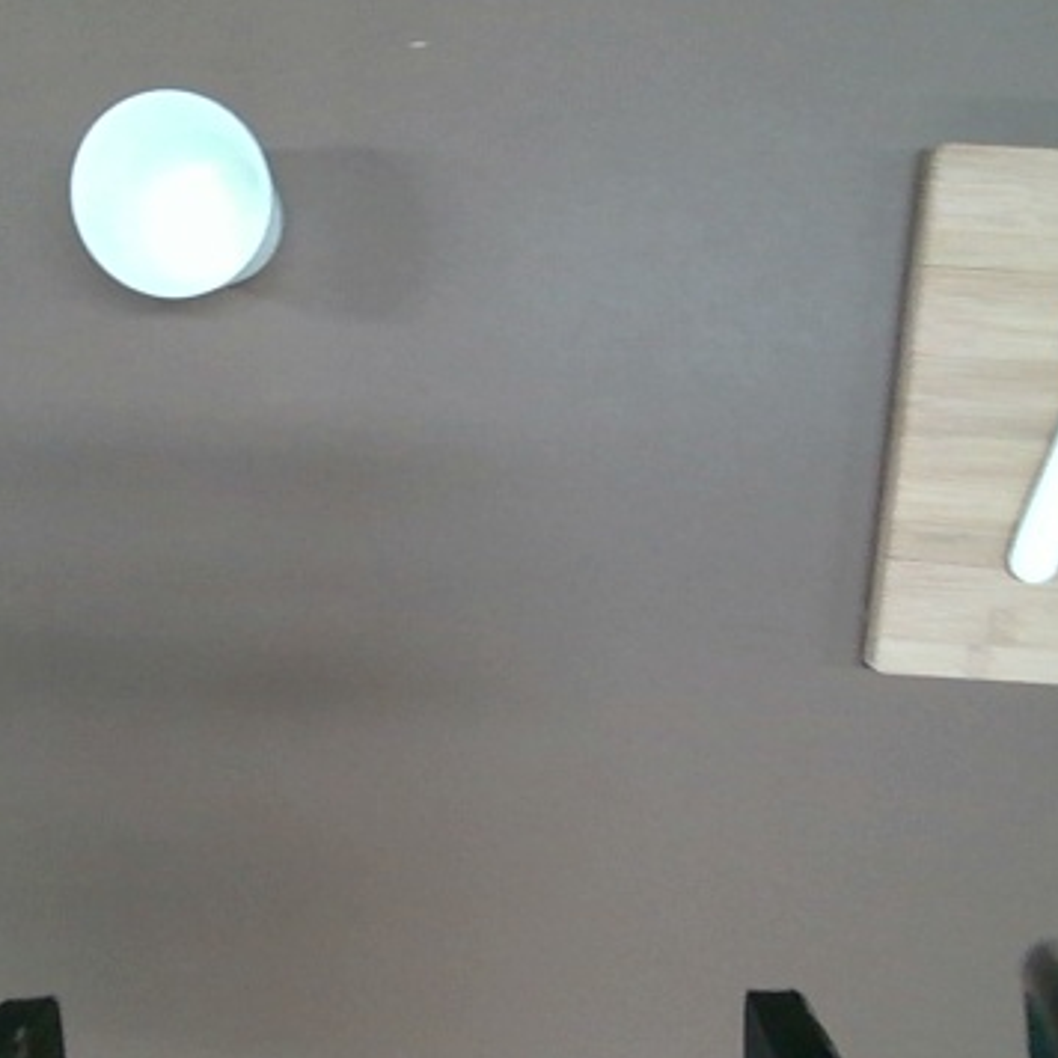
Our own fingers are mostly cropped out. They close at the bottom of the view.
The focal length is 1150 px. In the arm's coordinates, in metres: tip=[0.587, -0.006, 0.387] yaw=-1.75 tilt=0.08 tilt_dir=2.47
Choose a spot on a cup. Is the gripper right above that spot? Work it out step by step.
Cup: at (170, 185)
Where the gripper would land: (481, 560)
Gap right in the image ~ -0.131 m
Gap up in the image ~ 0.167 m
Image right, in the arm's axes = (cos(yaw), sin(yaw)) = (cos(-1.75), sin(-1.75)) = (-0.178, -0.984)
Image up, in the arm's axes = (-sin(yaw), cos(yaw)) = (0.984, -0.178)
Move = gap right * image right + gap up * image up = -0.131 * (-0.178, -0.984) + 0.167 * (0.984, -0.178) = (0.188, 0.099) m
Goal = tip + move = (0.587, -0.006) + (0.188, 0.099) = (0.775, 0.093) m
Length of the move = sqrt(0.188**2 + 0.099**2) = 0.212 m
Lined up (within 0.02 m)? 0.212 >= 0.02, so no
